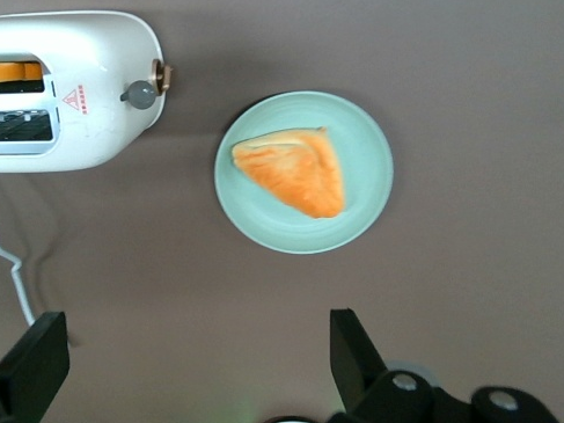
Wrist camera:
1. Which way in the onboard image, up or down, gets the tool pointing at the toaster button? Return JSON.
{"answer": "up"}
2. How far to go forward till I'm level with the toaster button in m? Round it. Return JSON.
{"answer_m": 0.23}
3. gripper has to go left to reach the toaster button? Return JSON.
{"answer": true}
